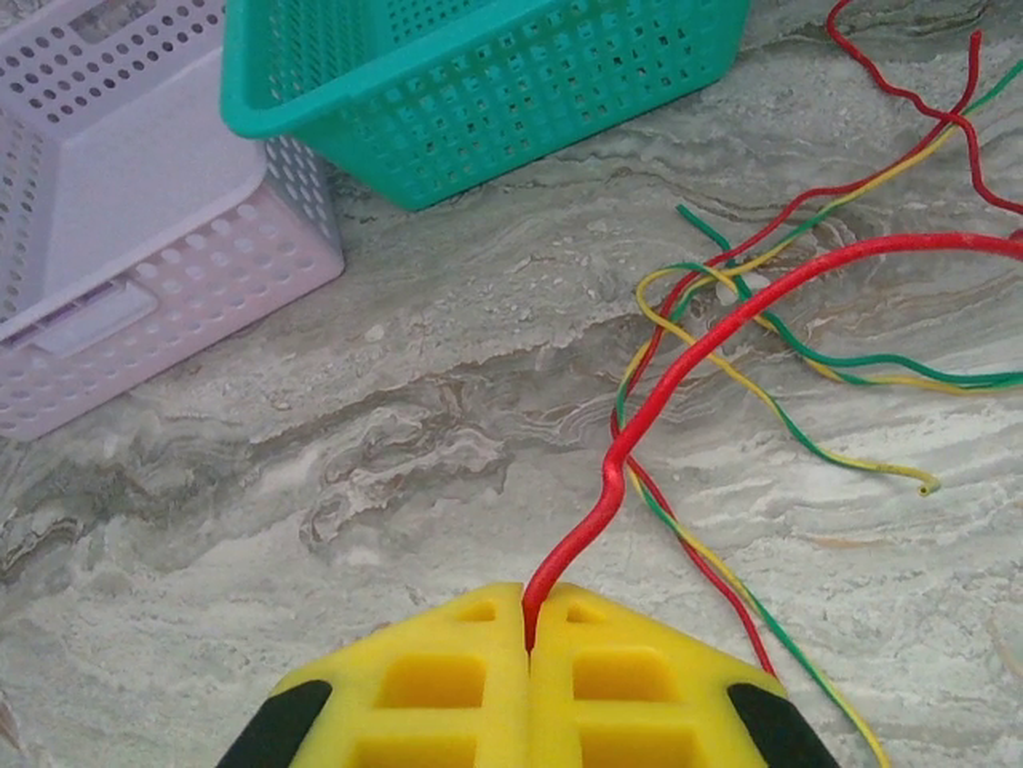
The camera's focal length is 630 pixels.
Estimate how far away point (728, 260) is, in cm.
27.4
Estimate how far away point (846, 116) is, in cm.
28.6
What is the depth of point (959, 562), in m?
0.200
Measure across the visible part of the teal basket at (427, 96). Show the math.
Actual span ≈ 20.9 cm
Edges: (222, 104), (662, 104)
Span in the image = 662 - 222 = 440 px
